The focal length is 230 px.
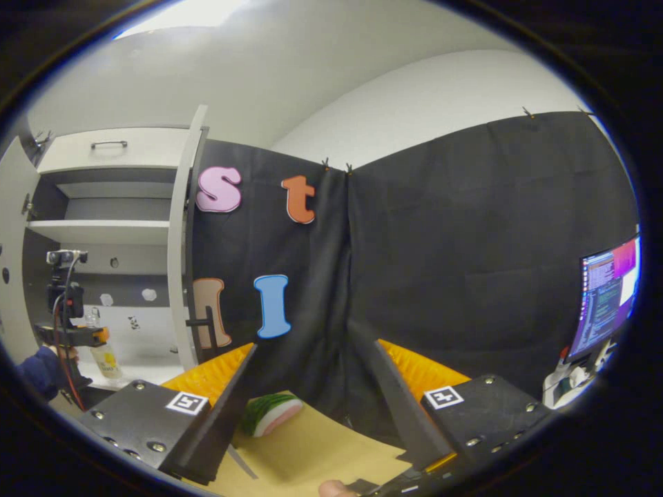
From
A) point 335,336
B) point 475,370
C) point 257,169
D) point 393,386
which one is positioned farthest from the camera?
point 335,336

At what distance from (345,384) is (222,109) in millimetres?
2480

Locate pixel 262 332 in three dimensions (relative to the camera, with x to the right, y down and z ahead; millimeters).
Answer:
(-293, 417, 860)

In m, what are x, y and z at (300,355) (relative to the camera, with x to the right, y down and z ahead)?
(-0.142, 0.594, 0.947)

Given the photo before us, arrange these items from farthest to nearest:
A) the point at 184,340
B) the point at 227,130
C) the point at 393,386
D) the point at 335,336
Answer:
the point at 227,130
the point at 335,336
the point at 184,340
the point at 393,386

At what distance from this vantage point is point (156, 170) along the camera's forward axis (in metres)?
0.368

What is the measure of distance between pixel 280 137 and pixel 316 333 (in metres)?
2.043

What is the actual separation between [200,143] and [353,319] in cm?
108.5

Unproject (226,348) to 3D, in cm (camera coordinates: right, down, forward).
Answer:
(-42.5, 47.3, 74.3)

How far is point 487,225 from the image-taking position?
66.3cm

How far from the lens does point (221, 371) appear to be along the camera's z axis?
0.095 meters

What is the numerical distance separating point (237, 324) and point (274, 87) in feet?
6.007

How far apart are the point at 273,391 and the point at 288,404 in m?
0.343

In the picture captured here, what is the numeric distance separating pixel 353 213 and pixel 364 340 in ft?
2.463

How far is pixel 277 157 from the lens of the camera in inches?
38.46

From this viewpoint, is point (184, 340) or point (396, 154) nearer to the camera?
point (184, 340)

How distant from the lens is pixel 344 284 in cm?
111.7

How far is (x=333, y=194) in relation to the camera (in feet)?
3.743

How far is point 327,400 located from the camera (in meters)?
1.002

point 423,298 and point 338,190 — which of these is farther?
point 338,190

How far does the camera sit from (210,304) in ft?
2.396

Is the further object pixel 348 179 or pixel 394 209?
pixel 348 179

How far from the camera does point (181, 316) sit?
188mm
